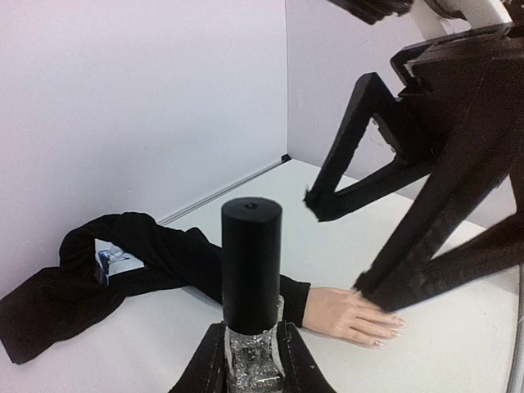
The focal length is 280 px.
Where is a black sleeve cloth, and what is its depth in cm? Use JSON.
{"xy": [62, 300], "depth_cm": 35.9}
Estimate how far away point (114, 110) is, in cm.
48.5
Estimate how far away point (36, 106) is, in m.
0.369
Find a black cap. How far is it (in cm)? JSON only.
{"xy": [251, 220], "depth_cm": 6.3}
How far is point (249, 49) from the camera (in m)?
0.676
